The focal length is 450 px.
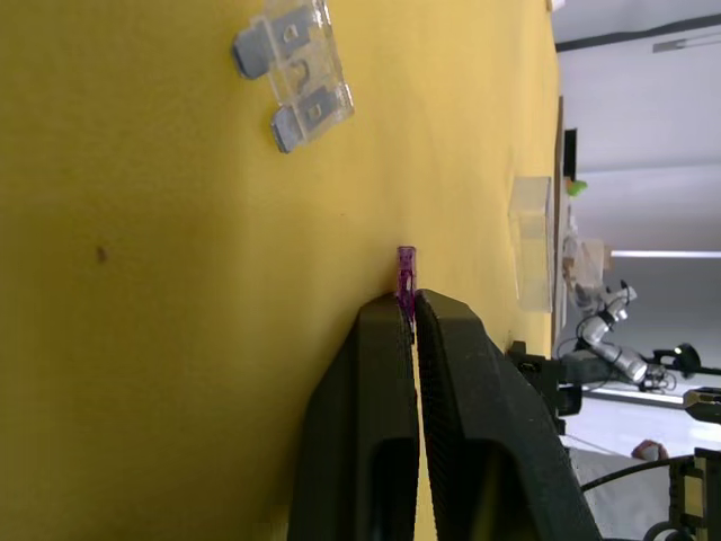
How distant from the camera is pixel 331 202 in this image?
7.9cm

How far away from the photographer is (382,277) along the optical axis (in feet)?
0.318

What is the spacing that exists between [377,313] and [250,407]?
0.105 ft

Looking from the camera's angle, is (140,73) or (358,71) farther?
(358,71)

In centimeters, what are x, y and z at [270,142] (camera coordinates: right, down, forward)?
(-1.3, -1.9, 6.6)

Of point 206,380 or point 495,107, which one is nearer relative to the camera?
point 206,380

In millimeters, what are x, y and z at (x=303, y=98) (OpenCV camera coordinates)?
(-9, -26, 66)

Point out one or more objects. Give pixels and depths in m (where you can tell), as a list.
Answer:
- clear cover (531, 241)
- purple fuse (406, 271): 0.102 m

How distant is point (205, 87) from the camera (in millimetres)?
55

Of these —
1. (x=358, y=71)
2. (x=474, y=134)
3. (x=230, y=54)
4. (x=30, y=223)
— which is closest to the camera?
(x=30, y=223)

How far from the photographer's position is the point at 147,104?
4.8 cm

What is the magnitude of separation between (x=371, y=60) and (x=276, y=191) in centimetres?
4.3

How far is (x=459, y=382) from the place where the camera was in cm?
6.4

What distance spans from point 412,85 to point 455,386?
8.0 cm

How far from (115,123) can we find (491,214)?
7.12 inches

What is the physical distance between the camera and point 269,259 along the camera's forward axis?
0.214 ft

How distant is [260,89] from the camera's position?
6.4cm

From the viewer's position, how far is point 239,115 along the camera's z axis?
60mm
